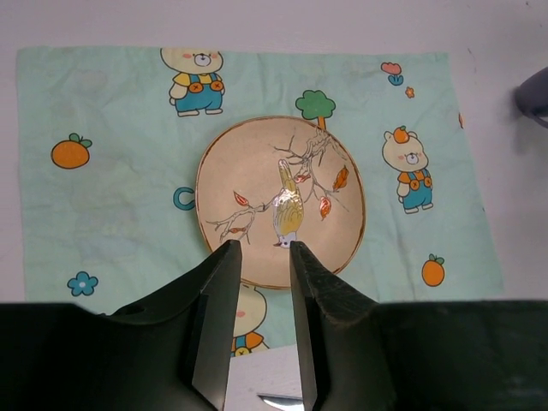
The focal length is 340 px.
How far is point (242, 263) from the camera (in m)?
0.357
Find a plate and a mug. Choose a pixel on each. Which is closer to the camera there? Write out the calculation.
Plate: at (278, 183), depth ~ 38.9 cm
Mug: at (532, 94), depth ~ 49.9 cm
Depths: 38.9 < 49.9
Closer: plate
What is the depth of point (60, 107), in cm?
35.2
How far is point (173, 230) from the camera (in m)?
0.357
